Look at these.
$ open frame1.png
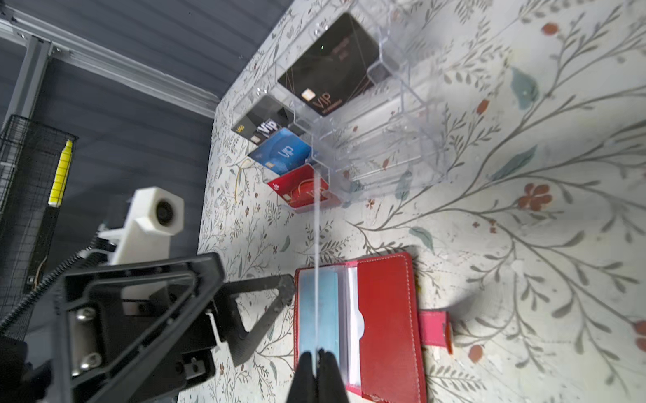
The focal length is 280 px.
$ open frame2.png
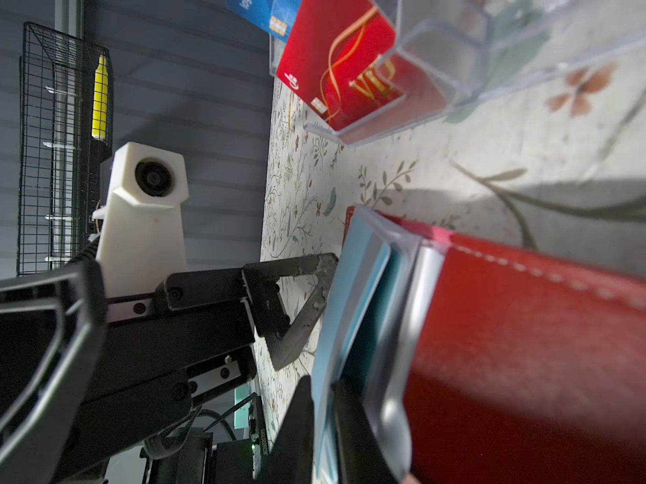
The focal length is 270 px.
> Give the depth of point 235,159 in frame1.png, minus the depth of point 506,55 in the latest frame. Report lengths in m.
0.509
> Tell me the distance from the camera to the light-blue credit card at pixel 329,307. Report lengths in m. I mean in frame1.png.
0.259
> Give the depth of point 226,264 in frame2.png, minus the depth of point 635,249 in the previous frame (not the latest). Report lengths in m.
0.514
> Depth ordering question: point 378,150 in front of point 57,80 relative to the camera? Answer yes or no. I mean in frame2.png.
yes
